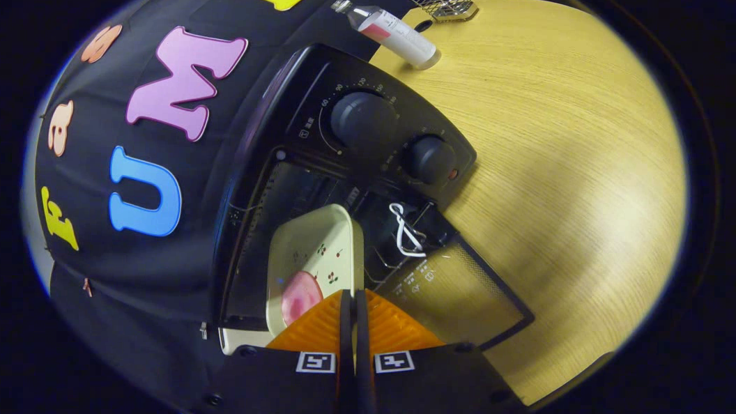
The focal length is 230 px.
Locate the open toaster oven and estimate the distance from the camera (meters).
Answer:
(346, 150), 0.128 meters

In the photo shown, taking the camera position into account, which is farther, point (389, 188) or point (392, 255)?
point (392, 255)

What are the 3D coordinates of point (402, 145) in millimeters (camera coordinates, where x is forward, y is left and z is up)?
(145, -23, 46)

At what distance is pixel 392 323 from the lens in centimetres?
10.2

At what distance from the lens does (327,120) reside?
0.365 feet

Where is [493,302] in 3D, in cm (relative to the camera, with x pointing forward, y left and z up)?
(17.5, -12.0, -10.4)

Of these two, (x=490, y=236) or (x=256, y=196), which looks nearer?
(x=256, y=196)

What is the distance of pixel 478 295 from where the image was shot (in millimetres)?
189

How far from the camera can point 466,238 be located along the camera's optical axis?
0.719 feet

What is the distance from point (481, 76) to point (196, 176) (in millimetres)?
740

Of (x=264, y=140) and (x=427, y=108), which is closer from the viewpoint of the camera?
(x=264, y=140)

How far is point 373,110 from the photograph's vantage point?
0.358 ft

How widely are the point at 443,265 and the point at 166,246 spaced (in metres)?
0.890

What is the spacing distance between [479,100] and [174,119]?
713 mm

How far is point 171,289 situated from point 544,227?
44.21 inches

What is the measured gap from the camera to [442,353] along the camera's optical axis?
6.6 centimetres

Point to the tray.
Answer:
[316,256]

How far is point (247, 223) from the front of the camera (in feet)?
0.424

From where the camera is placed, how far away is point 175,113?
1.346ft
